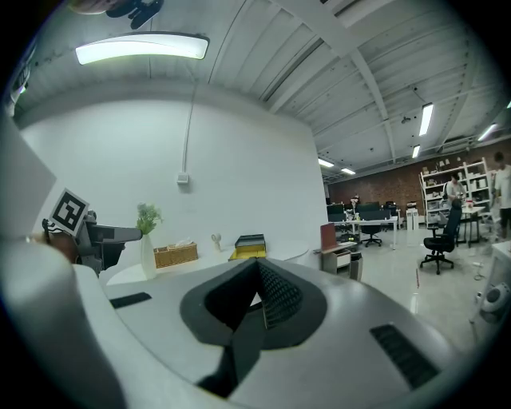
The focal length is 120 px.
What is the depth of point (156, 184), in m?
0.794
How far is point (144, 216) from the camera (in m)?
0.421
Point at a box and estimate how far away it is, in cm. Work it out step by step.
Position in the image: (250, 246)
Opposite edges: (234, 247), (265, 245)
Span in pixels = √((265 - 234)² + (247 - 245)²) = 31 px
True span ≈ 20.6 cm
Distance = focal length × true span / span in pixels = 120 × 20.6 / 31 = 79.7 cm
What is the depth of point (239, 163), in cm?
118.2
